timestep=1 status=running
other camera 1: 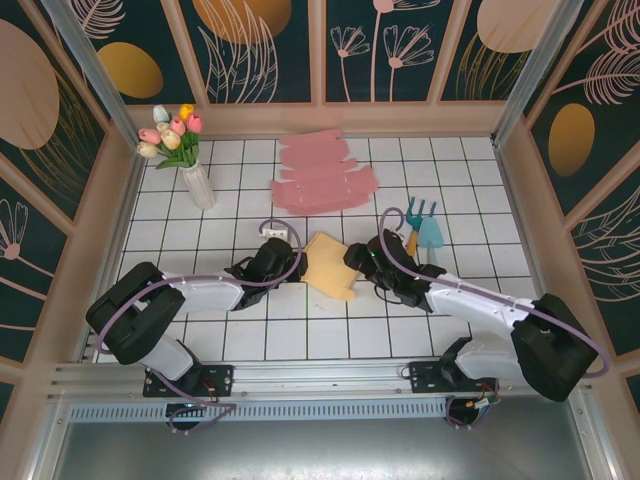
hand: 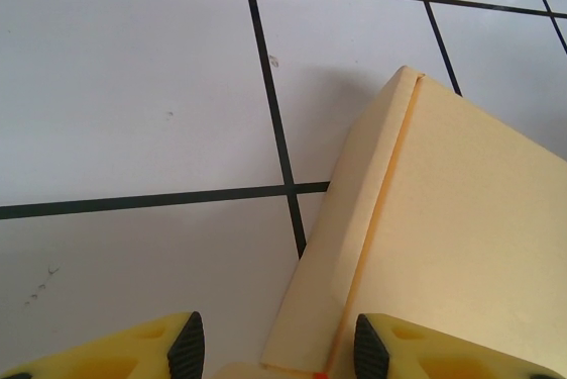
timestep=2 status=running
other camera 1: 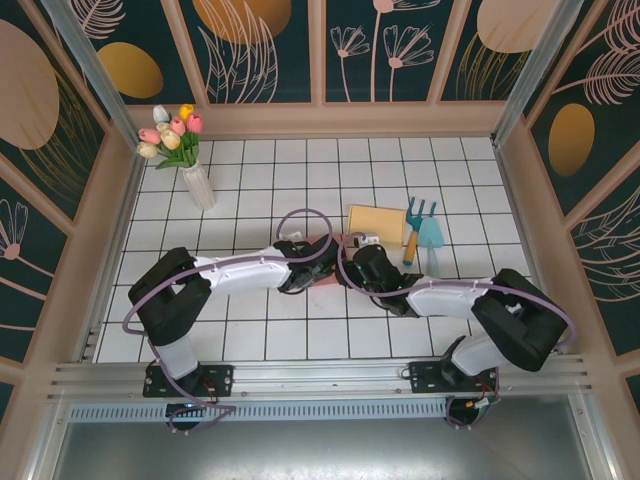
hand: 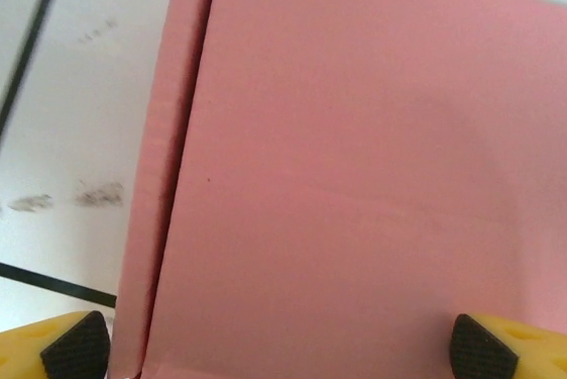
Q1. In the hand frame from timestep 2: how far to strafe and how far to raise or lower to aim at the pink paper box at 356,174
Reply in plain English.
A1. 1.7 cm right and 3.6 cm up in the gripper's own frame.

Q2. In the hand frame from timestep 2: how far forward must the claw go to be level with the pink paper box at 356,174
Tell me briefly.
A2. Around 1.1 cm to go.

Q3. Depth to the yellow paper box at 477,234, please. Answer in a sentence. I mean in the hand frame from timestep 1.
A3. I'd say 12.2 cm.

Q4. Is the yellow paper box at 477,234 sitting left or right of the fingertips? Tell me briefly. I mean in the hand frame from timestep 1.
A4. Right, as far as I can tell.

